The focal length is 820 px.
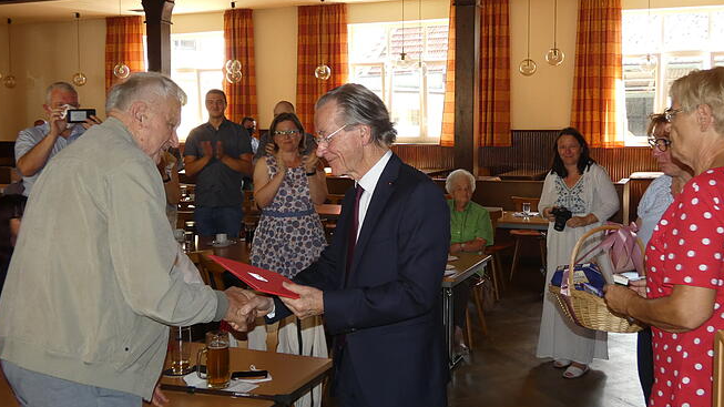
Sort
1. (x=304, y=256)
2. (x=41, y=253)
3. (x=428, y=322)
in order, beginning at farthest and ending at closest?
(x=304, y=256)
(x=428, y=322)
(x=41, y=253)

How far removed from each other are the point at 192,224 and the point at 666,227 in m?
4.99

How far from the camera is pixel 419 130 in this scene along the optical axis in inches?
596

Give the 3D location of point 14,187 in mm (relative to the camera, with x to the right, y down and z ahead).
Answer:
(-2506, -112, 5903)

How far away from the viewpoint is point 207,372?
2.75 m

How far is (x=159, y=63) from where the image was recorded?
10698 mm

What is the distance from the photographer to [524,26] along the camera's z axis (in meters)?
13.8

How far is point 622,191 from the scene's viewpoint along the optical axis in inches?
431

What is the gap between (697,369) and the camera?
7.30 ft

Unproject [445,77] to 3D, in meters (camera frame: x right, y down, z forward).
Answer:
(1.49, -2.27, 14.65)

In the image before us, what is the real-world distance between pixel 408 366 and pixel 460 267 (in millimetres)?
2955

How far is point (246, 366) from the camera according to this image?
2.96 meters

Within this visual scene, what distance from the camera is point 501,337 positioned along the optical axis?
21.9ft

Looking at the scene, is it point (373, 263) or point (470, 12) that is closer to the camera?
point (373, 263)

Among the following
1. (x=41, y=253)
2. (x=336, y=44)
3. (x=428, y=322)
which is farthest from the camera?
(x=336, y=44)

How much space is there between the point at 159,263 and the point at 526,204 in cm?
673

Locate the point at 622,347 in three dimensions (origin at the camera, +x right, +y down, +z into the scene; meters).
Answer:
(2.02, 1.12, 6.35)

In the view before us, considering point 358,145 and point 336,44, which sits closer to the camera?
point 358,145

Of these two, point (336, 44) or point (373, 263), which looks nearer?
point (373, 263)

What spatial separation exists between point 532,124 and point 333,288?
11804 millimetres

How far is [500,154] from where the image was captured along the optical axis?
1422 centimetres

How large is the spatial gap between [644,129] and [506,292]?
6.18m

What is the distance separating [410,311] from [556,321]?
364 cm
